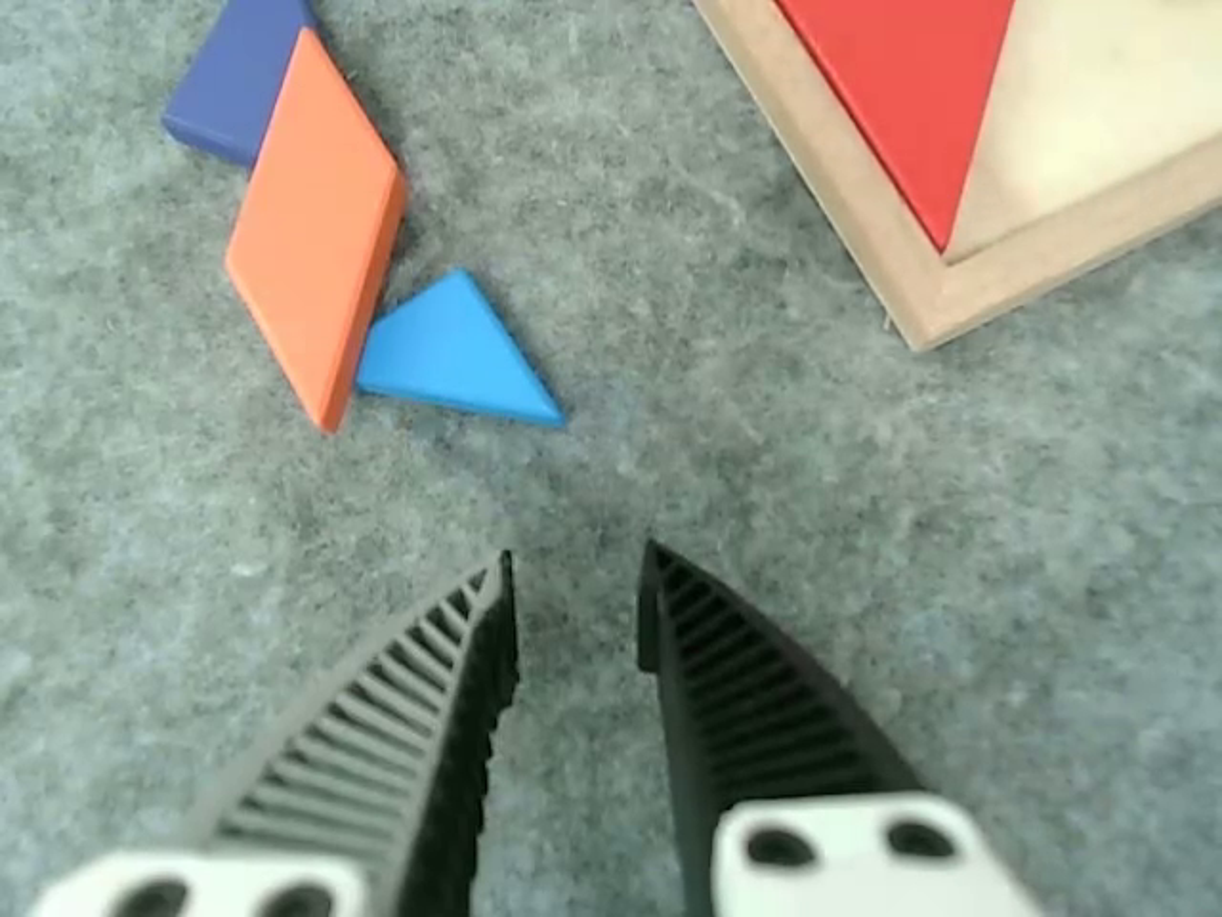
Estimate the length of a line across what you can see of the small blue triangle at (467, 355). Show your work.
Actual size ≈ 2.1 cm
Opposite edges: (458, 407), (480, 291)
Apparent size = √((480 - 458)² + (407 - 291)²) = 118 px
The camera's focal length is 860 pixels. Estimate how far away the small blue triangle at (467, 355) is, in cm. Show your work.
Distance = focal length · actual size / apparent size = 860 · 2.1 / 118 = 15.3 cm
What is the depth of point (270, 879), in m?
0.07
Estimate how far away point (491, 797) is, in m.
0.14
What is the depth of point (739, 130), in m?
0.17
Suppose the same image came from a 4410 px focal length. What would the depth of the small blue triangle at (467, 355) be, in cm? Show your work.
Distance = focal length · actual size / apparent size = 4410 · 2.1 / 118 = 78.5 cm
